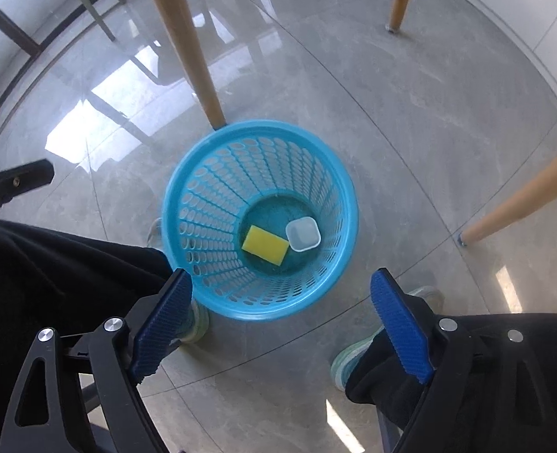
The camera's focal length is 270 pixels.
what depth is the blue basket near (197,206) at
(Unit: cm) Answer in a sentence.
I'd say 42.3 cm.
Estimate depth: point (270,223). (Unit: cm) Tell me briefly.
About 59.0 cm from the camera.
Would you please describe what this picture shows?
A view from above, past two dark gripper fingers, shows a round blue plastic basket holding a yellow block-like object and a small whitish one, standing on a shiny grey tiled floor among wooden legs, with a person's dark-clothed legs and shoes nearby.
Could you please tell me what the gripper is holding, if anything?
Nothing; the gripper is empty.
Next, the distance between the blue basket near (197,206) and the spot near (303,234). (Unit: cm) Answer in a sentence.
They're about 20.3 cm apart.
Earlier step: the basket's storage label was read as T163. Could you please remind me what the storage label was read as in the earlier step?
T163
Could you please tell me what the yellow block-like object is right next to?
A small whitish, rounded-square object.
